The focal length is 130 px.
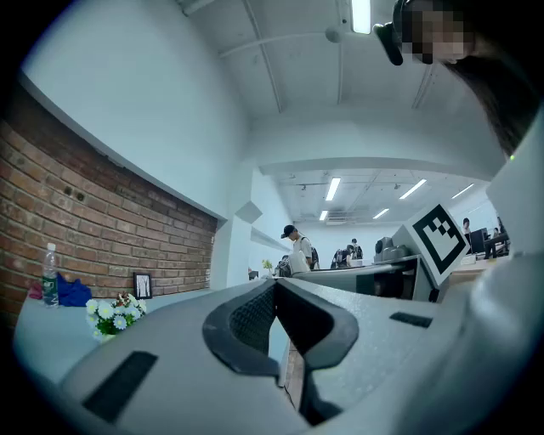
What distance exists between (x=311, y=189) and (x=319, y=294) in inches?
153.93

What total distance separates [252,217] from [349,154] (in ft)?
4.431

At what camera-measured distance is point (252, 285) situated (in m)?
0.092

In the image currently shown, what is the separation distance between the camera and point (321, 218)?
4.928 metres

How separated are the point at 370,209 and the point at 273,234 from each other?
4484 millimetres

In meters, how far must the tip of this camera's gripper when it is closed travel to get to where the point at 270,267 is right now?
1.856

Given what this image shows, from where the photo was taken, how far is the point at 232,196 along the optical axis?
1.289m

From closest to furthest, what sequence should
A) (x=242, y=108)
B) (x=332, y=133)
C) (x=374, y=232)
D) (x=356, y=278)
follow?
(x=356, y=278)
(x=332, y=133)
(x=242, y=108)
(x=374, y=232)

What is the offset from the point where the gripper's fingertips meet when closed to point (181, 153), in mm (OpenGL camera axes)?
(-607, 470, -579)

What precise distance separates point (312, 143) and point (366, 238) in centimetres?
493.8

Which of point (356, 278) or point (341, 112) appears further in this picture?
point (341, 112)

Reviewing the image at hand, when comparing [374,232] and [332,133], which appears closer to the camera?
[332,133]

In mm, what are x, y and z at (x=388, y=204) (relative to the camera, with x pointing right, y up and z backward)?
(4579, 494, -4102)

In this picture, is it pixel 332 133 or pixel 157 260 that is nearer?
pixel 157 260

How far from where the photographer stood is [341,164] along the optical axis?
1.362m

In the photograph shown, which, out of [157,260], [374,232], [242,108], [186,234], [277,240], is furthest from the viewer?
[374,232]

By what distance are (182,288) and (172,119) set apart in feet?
3.866

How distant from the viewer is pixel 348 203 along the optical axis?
14.217ft

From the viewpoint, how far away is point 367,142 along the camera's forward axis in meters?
1.226

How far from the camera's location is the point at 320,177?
10.388 feet

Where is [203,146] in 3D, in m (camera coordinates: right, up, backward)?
(-0.557, 0.566, -0.886)

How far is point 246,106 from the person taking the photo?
1.597m

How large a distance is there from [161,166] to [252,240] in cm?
183.0

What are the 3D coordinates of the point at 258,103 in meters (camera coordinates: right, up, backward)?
(-0.210, 1.699, -1.546)

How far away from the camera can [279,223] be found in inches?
133.83

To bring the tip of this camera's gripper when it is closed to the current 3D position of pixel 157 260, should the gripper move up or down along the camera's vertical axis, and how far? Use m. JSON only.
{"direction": "down", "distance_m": 0.225}

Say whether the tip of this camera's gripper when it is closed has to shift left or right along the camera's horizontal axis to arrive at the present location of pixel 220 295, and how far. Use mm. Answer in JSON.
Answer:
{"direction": "left", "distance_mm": 43}
